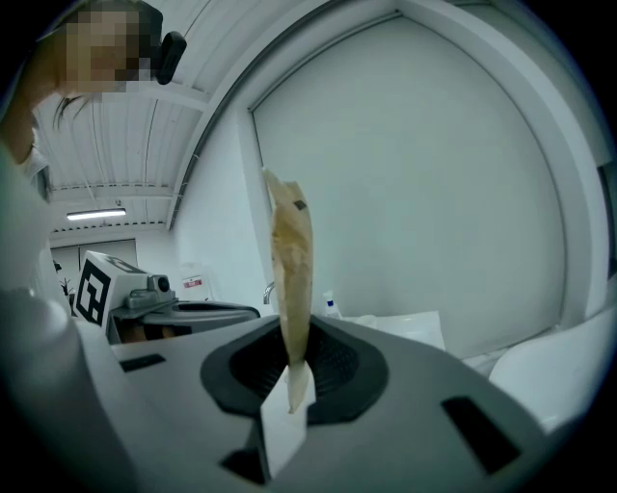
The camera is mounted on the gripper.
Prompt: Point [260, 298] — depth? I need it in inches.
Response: It's about 32 in away.

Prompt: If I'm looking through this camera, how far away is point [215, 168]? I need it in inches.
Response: 42 in from the camera.

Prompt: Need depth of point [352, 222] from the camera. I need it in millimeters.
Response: Approximately 628 mm.

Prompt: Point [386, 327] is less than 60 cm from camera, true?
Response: yes

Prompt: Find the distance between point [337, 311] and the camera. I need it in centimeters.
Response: Estimated at 47 cm.

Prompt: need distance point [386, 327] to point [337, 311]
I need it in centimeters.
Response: My estimate is 17 cm.

